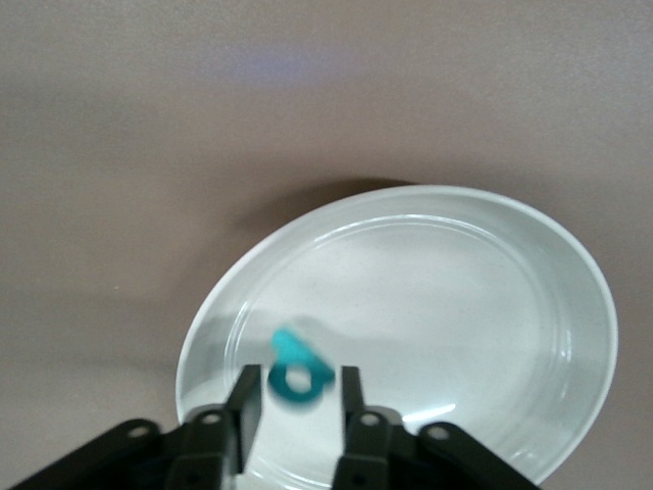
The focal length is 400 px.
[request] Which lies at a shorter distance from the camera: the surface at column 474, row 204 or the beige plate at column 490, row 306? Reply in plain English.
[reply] Looks like the surface at column 474, row 204.
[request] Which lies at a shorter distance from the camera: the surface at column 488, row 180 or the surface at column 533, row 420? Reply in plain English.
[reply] Looks like the surface at column 488, row 180.
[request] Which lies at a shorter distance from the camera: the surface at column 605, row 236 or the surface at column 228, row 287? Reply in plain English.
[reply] Looks like the surface at column 228, row 287.
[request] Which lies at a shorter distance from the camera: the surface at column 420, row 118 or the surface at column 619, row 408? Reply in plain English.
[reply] Looks like the surface at column 420, row 118.
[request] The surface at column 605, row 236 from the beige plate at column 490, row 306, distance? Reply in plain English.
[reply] The distance is about 63 mm.
